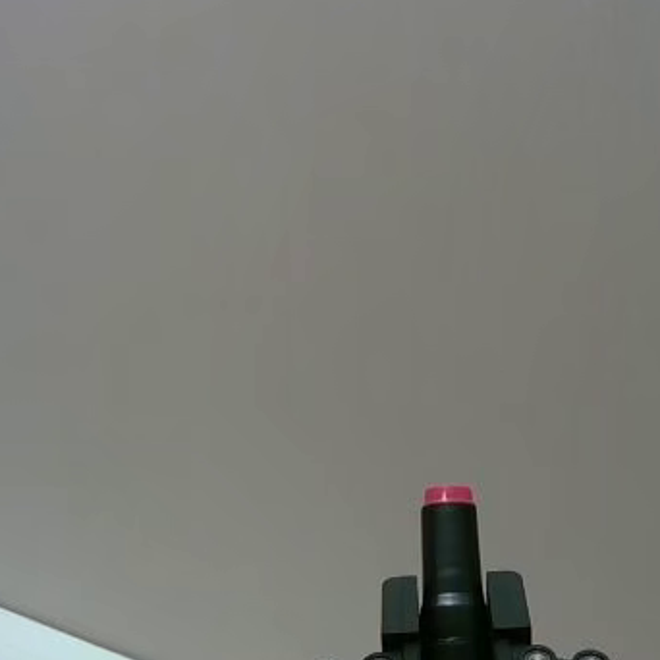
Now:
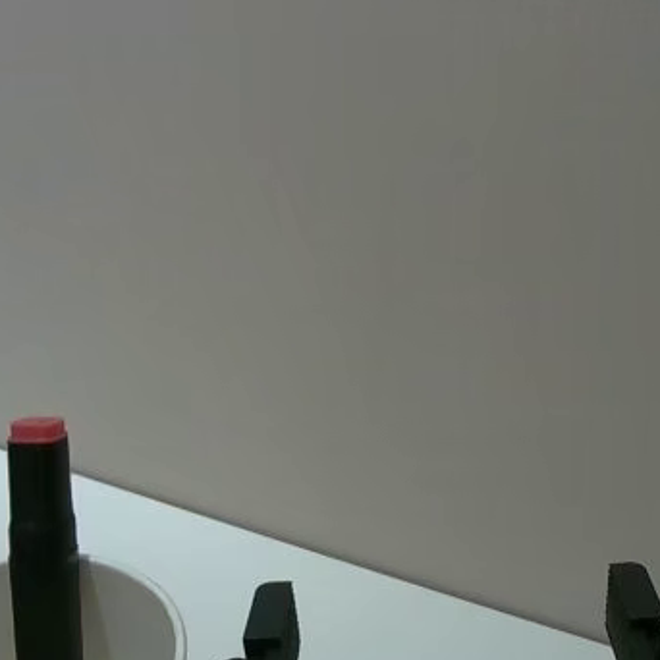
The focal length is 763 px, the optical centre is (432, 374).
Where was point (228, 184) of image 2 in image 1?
[531, 411]
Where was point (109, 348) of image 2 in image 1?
[350, 581]
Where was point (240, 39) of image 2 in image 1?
[569, 267]
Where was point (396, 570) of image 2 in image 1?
out of view
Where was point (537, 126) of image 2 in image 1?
out of view
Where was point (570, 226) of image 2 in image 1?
out of view
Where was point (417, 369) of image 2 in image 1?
out of view
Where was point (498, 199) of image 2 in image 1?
out of view
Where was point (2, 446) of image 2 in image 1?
out of view
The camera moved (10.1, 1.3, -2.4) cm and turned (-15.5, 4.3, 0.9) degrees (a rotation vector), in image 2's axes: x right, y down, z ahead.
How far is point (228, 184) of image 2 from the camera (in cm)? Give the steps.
Same point in image 1: (531, 411)
Lens distortion: small
Without the rotation = (531, 411) rotated by (15.5, -4.3, -0.9) degrees = (473, 201)
Shift in x = 473 - 228 = 245 px
Pixels from centre = 473 - 432 = 41 px
Depth = (focal length · move right - pixels from centre · move ahead) / shift = (763 · 10.1 - 41 · (-2.4)) / 245 = (7706.3 - (-98.4)) / 245 = 7804.7 / 245 = 31.9 cm
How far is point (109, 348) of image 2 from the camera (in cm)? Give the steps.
Same point in image 1: (350, 581)
Lens distortion: small
Without the rotation = (350, 581) rotated by (15.5, -4.3, -0.9) degrees = (297, 372)
Shift in x = 297 - 109 = 188 px
Pixels from centre = 297 - 432 = -135 px
Depth = (focal length · move right - pixels from centre · move ahead) / shift = (763 · 10.1 - (-135) · (-2.4)) / 188 = (7706.3 - 324) / 188 = 7382.3 / 188 = 39.3 cm
